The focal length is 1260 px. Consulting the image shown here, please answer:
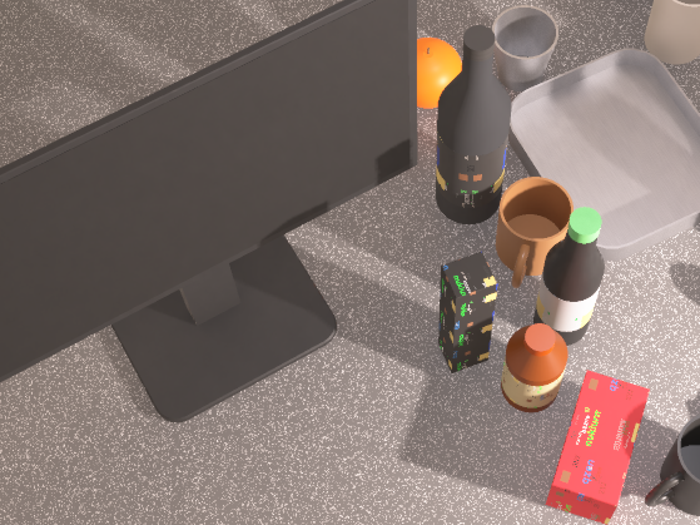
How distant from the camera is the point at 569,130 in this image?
1.49 meters

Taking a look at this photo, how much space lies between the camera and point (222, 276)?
4.373ft

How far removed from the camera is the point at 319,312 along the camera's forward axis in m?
1.40

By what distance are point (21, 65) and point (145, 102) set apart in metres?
0.62

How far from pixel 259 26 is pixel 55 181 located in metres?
0.61

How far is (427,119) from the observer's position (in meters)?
1.51

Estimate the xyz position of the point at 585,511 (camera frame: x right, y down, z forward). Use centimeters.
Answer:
(23.9, 25.2, 126.8)

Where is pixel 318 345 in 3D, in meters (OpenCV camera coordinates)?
(-0.034, 0.091, 1.378)

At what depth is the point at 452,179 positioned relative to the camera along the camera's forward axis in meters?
1.37

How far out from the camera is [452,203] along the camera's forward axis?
1.41 metres

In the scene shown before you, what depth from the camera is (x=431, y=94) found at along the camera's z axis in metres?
1.47

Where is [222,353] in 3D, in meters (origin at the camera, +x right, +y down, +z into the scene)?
(-0.140, 0.100, 1.378)

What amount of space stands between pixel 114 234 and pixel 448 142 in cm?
37.1

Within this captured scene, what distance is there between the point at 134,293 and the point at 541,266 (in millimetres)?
451

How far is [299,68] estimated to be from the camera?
108.4 centimetres

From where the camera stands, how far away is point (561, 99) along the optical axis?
1.51 metres
